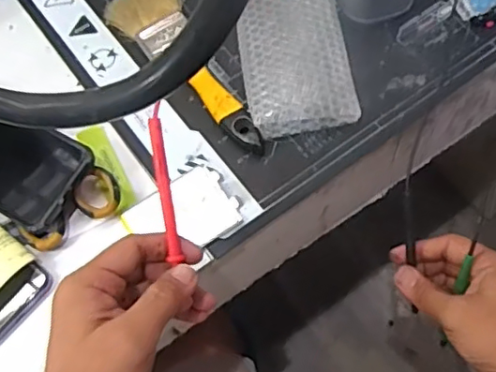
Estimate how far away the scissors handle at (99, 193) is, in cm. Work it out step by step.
Opposite edges: (97, 167), (97, 219)
Real span ~ 4.1 cm
Apparent span = 219 - 167 = 52 px
Focal length ~ 590 px
Depth = focal length * real span / apparent span = 590 * 4.1 / 52 = 46.5 cm
